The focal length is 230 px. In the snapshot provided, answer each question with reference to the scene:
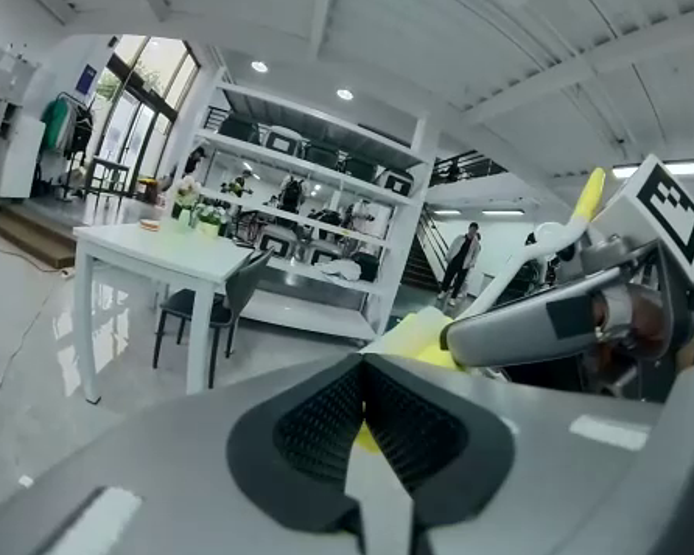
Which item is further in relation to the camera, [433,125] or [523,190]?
[523,190]

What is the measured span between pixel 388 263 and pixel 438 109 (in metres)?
1.988

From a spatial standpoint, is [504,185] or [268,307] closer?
[268,307]

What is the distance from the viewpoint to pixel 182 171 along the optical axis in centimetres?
151.0

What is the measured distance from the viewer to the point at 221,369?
1.374 metres

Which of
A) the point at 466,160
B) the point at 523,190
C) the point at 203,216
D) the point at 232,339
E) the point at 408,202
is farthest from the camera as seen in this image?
the point at 466,160

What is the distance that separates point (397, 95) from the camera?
2.125m

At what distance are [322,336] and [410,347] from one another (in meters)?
2.237

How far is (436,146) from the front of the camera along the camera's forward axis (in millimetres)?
2296

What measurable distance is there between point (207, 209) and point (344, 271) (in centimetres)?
117.5

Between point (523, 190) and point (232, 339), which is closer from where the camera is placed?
point (232, 339)

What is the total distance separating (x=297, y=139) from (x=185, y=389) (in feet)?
6.262

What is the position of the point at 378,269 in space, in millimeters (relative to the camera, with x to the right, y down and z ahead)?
(315, -75, 2311)

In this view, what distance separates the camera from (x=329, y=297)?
2684 millimetres

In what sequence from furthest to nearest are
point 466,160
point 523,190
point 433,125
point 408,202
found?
1. point 466,160
2. point 523,190
3. point 433,125
4. point 408,202

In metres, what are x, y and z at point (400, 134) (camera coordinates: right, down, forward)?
(1.094, -2.974, 4.220)

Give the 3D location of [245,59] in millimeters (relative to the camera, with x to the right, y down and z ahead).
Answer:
(-2273, -4446, 3479)

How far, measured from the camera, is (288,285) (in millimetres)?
2542

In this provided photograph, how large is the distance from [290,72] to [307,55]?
6.903 feet

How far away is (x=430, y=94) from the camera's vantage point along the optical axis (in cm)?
217.0

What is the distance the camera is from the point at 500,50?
118.5 centimetres

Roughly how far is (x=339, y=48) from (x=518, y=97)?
1963 millimetres

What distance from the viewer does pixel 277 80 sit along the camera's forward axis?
3635mm
